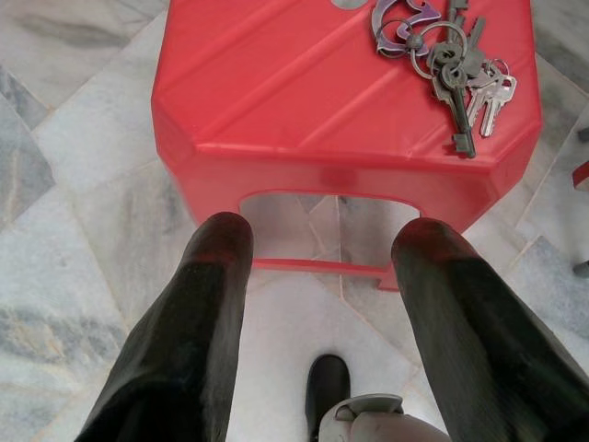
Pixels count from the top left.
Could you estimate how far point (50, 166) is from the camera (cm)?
70.4 cm

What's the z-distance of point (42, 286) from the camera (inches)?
25.4 in

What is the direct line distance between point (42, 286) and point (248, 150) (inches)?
24.1 in

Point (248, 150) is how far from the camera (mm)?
227 mm

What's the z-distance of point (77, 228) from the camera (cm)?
67.0 cm

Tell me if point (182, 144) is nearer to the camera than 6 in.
no

